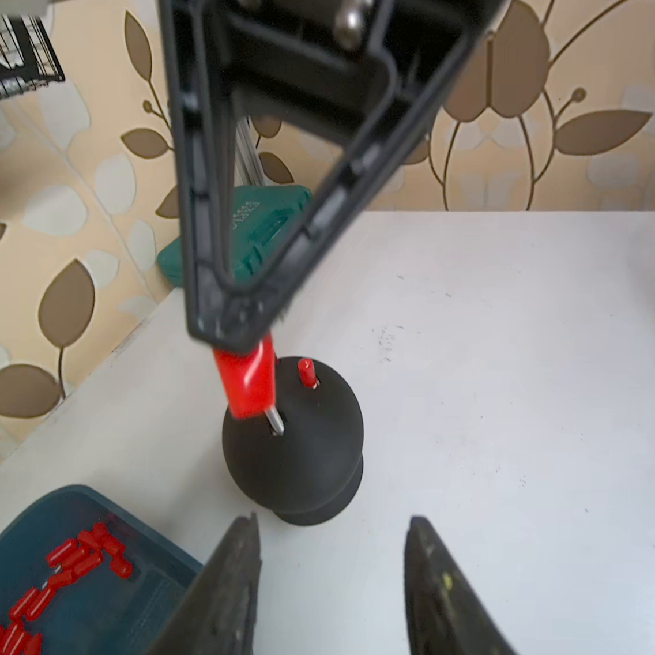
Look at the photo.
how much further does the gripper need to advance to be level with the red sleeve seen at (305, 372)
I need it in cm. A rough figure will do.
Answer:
17 centimetres
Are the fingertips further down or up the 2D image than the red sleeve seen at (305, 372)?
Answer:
down
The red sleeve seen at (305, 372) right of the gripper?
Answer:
no
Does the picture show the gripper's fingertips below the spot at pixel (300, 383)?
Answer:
yes
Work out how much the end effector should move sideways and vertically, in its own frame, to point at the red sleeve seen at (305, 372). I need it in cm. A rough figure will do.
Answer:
left 2 centimetres / down 7 centimetres
